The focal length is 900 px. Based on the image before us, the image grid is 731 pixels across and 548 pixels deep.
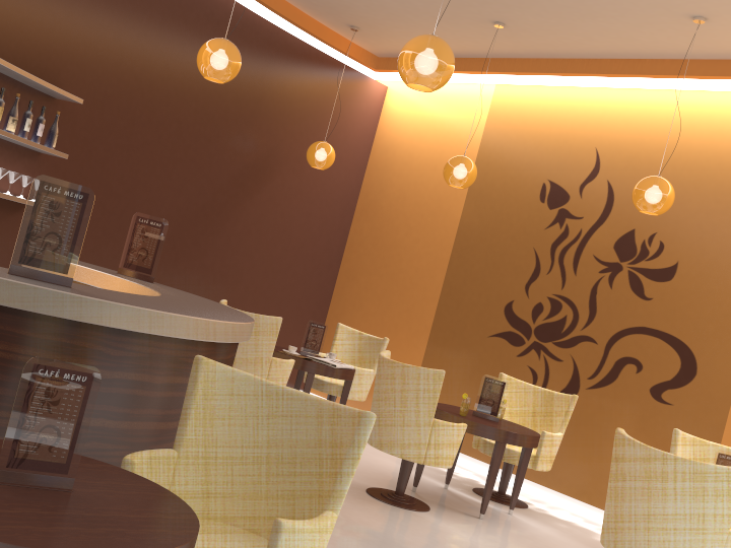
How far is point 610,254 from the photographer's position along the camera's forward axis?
27.5ft

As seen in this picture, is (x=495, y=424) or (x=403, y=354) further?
(x=403, y=354)

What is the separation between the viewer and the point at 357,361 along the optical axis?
9.30 metres

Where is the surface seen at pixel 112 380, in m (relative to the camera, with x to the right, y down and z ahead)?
(-1.03, 0.43, 3.60)

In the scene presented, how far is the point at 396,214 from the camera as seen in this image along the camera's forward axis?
399 inches

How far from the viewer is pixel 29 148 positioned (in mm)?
6784

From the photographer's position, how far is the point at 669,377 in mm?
7815

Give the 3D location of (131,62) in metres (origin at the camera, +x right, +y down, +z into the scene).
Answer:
(-2.02, -1.83, 7.66)

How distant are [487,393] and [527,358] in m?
1.69

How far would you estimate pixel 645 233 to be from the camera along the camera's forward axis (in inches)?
323

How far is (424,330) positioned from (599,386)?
205cm

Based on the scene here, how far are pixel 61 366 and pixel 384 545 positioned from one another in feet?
11.0

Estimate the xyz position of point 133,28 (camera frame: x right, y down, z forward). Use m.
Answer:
(-1.99, -2.10, 7.59)

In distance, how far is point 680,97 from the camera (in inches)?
324

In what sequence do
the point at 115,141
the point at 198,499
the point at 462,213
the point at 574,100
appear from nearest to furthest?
the point at 198,499, the point at 115,141, the point at 574,100, the point at 462,213

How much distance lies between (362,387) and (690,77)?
4.05 m

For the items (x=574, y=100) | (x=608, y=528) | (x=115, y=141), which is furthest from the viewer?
(x=574, y=100)

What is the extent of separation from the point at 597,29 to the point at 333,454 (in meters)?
5.62

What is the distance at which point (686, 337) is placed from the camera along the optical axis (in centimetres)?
778

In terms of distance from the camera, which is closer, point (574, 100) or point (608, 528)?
point (608, 528)

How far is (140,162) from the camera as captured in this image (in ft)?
26.4

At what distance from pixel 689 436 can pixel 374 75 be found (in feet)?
18.5

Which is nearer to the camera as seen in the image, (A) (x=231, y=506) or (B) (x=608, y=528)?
(A) (x=231, y=506)
